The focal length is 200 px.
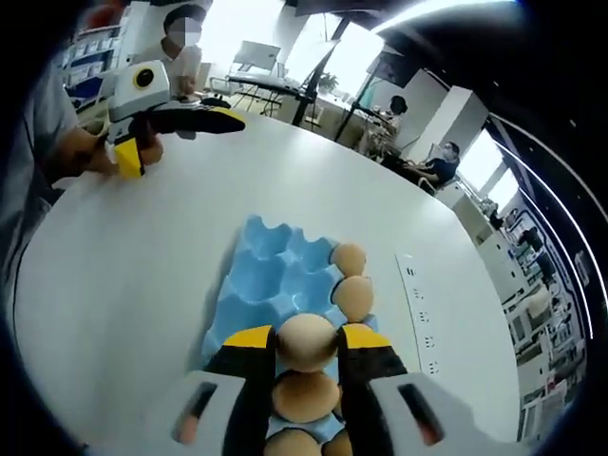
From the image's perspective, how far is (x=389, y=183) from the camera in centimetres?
57.7

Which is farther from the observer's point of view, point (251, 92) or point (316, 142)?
point (251, 92)

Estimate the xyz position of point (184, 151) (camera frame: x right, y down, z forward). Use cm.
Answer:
(-21.6, -15.1, 28.6)

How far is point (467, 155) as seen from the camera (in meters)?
3.377

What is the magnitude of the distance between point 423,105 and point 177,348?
4870 millimetres

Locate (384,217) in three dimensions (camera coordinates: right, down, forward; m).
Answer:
(0.165, -0.041, 0.402)

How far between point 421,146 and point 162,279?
4444 mm

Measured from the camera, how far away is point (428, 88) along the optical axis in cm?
279.3

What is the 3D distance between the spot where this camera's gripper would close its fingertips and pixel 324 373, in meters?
0.043

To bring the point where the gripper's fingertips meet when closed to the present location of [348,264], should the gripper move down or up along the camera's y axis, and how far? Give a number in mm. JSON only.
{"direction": "up", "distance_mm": 26}

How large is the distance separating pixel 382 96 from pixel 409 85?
728mm

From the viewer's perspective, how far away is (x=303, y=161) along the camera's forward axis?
419mm

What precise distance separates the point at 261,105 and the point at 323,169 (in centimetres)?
363.3

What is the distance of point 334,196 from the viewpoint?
0.369 m

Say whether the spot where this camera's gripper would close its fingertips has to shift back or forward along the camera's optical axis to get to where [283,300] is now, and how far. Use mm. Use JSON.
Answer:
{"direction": "forward", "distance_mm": 23}

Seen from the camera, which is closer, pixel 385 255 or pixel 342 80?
pixel 385 255

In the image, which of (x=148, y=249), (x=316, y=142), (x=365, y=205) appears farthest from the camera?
(x=316, y=142)

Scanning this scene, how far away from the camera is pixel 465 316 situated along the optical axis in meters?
0.301

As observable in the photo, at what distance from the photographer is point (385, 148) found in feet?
6.863

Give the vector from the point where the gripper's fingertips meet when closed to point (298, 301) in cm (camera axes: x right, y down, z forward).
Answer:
(-1.8, 0.0, 3.7)

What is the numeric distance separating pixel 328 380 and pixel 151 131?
0.314 m

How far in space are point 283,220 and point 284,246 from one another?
0.076 meters

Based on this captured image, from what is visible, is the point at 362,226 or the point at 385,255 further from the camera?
the point at 362,226

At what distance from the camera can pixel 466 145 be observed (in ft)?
9.258

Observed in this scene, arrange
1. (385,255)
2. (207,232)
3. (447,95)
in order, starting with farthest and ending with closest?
(447,95), (385,255), (207,232)

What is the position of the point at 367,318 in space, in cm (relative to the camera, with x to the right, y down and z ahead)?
(5.7, 7.8, 17.2)

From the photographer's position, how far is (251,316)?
144 millimetres
